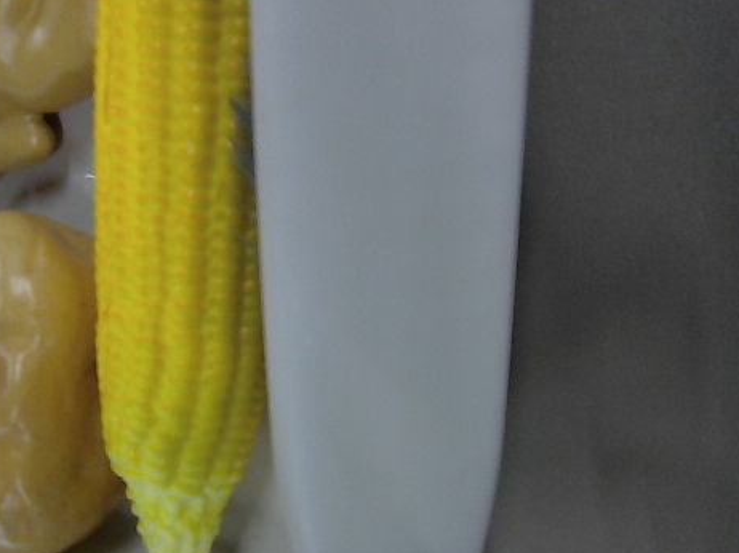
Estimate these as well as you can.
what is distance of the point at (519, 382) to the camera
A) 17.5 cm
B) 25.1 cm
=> A
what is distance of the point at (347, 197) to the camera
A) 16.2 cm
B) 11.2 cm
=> B
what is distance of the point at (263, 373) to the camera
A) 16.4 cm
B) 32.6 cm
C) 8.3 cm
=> A
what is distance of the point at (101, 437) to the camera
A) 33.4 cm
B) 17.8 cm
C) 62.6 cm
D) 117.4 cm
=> B
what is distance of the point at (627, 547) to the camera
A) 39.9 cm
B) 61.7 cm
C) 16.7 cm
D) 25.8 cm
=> C
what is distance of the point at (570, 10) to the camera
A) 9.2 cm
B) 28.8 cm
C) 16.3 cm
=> C
